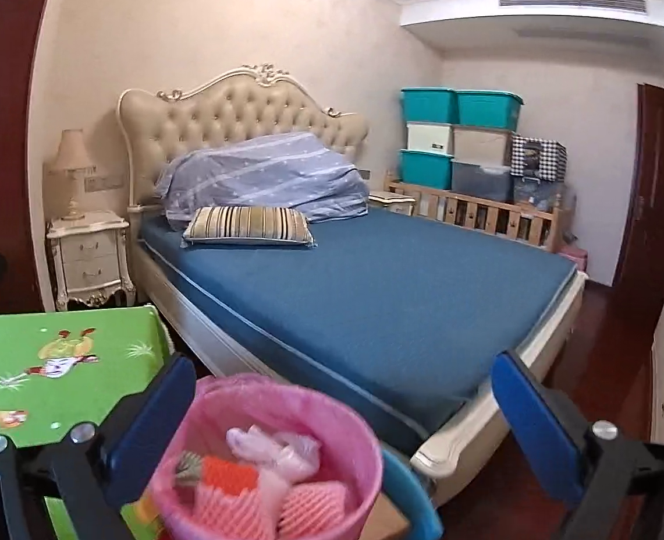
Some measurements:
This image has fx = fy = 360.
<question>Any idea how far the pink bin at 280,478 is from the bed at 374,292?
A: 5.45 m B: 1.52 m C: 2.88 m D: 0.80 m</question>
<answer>D</answer>
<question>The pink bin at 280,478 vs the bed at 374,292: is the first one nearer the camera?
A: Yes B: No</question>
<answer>A</answer>
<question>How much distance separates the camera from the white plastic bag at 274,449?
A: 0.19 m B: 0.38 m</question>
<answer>B</answer>
